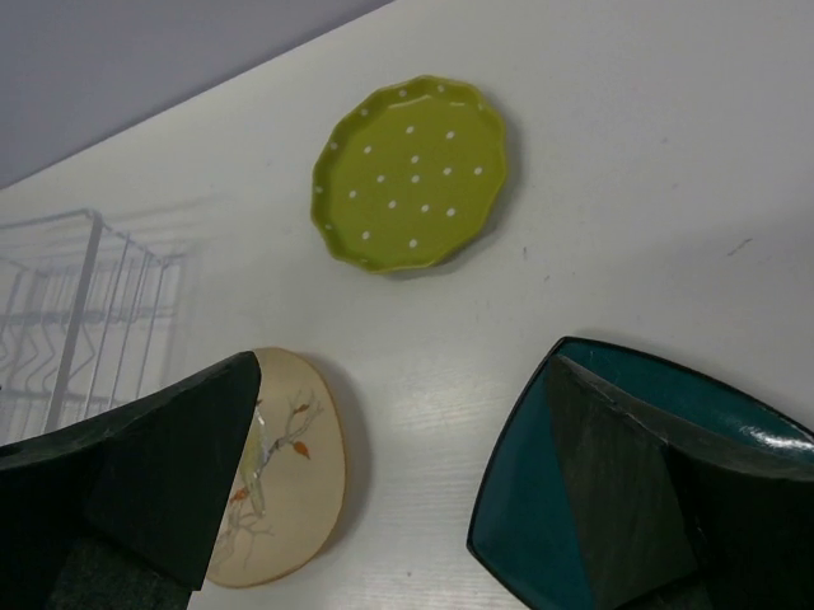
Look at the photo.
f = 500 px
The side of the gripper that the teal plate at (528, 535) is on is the right.
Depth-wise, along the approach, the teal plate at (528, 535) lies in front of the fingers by 1.4 centimeters.
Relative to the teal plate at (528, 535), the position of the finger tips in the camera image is higher.
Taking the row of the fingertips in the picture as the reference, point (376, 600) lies below it.
